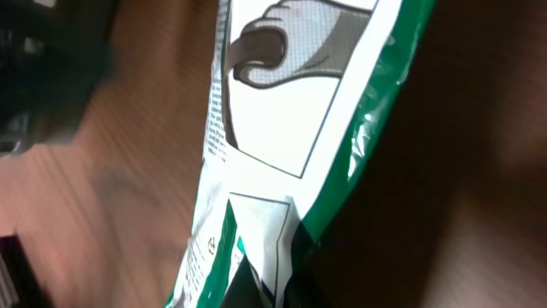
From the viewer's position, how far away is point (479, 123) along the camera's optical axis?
123 millimetres

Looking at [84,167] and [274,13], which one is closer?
[274,13]

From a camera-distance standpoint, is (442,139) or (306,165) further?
(442,139)

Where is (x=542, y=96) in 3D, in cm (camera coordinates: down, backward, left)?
(-2.0, -11.3, -9.2)

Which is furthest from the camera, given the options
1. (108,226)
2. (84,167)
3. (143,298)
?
(84,167)

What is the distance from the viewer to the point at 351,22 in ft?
0.262

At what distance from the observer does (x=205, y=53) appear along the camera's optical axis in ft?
0.693

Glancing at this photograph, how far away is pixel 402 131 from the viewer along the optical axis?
139mm

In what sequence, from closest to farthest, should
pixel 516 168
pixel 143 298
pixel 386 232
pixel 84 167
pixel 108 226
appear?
pixel 516 168
pixel 386 232
pixel 143 298
pixel 108 226
pixel 84 167

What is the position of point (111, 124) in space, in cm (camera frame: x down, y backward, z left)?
(-2.5, -27.6, 13.9)

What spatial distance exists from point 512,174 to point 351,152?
72 mm

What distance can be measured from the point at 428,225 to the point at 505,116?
49 millimetres

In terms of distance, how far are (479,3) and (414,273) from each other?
0.354ft

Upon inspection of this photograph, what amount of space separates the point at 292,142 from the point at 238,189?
2.1 cm

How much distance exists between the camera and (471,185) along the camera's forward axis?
0.404 ft

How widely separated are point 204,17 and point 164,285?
18.4cm

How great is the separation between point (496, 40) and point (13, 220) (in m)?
0.517

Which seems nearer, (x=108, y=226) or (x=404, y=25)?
(x=404, y=25)

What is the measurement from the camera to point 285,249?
0.267 feet

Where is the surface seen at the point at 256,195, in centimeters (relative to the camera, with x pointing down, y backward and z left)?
(1.1, -8.9, 0.5)

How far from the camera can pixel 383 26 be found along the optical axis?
0.079m

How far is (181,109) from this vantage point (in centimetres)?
22.2

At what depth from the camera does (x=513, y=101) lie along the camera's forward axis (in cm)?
11.7
